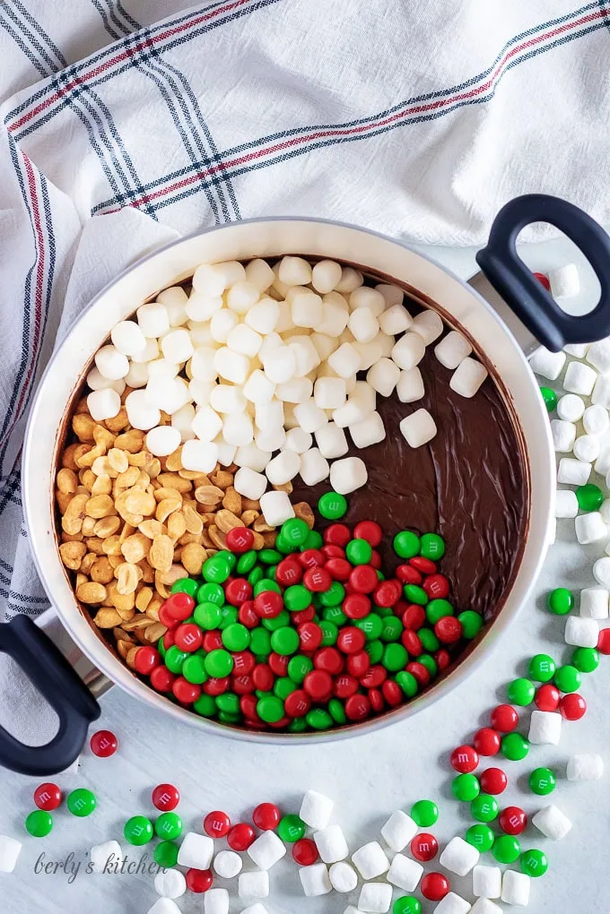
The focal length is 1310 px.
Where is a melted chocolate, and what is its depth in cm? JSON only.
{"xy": [448, 487], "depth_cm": 59.8}
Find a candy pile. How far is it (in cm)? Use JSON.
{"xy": [307, 627], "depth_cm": 59.3}
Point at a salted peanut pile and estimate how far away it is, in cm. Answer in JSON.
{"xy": [142, 522], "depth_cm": 58.2}
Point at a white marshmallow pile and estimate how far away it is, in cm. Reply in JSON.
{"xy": [274, 371], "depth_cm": 58.4}
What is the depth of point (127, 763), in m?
0.612
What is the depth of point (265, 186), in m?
0.609
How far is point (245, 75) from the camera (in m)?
0.601
